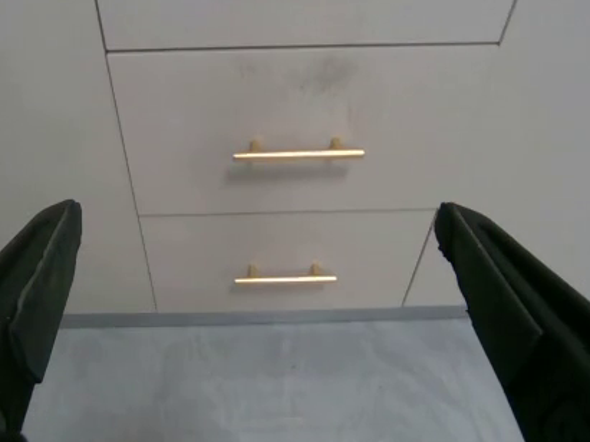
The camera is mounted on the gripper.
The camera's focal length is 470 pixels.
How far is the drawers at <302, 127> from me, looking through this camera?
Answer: 562 mm.
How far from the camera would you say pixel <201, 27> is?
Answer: 459 mm.
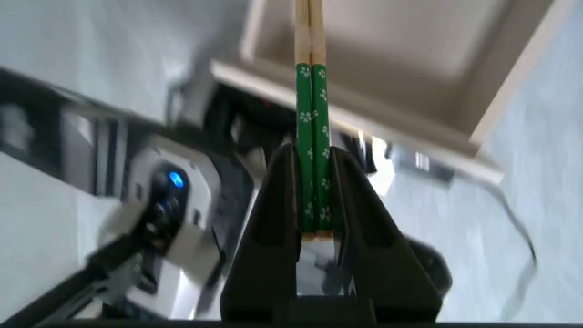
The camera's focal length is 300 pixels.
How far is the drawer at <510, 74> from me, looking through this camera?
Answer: 360 mm.
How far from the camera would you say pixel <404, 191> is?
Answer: 903 mm.
